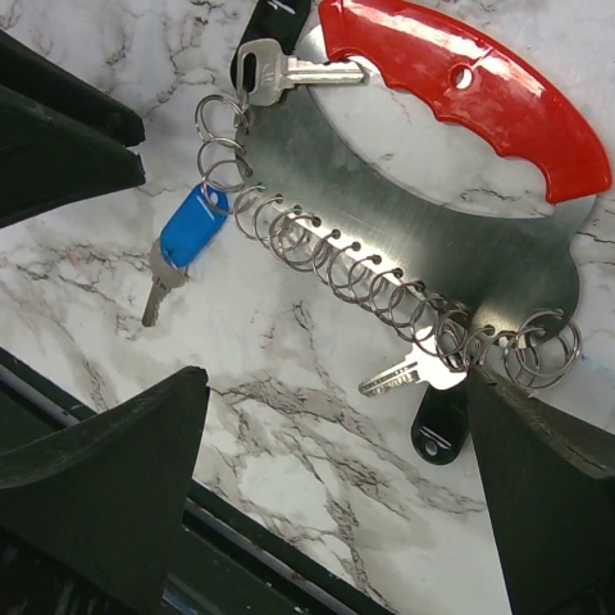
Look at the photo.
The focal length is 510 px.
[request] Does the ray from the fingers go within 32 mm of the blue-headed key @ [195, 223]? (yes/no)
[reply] no
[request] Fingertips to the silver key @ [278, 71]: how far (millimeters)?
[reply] 124
